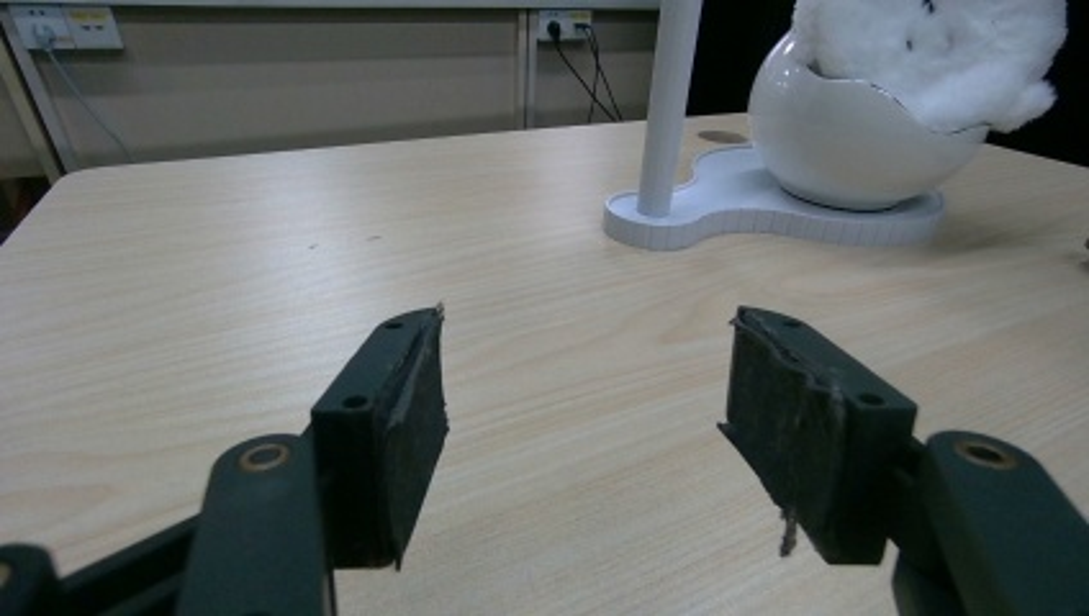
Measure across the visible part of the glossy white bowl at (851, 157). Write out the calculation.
Actual size ≈ 12.1 cm
Opposite edges: (751, 95), (939, 184)
Size in the image = √((939 − 751)² + (184 − 95)²) = 208 px
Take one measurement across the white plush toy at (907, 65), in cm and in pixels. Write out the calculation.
Actual size ≈ 13.1 cm
Opposite edges: (812, 65), (1049, 65)
Size in the image = 1049 − 812 = 237 px
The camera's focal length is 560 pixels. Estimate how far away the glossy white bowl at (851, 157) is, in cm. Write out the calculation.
Distance from the camera = focal length × actual size ÷ size in the image = 560 × 12.1 ÷ 208 = 32.6 cm
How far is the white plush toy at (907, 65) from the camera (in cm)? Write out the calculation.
Distance from the camera = focal length × actual size ÷ size in the image = 560 × 13.1 ÷ 237 = 31.0 cm
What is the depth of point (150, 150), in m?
1.351
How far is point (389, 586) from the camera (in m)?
0.141
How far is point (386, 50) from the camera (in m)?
1.472
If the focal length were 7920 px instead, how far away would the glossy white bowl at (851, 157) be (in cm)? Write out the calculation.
Distance from the camera = focal length × actual size ÷ size in the image = 7920 × 12.1 ÷ 208 = 460.7 cm
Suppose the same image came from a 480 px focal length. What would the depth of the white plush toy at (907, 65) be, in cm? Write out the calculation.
Distance from the camera = focal length × actual size ÷ size in the image = 480 × 13.1 ÷ 237 = 26.5 cm
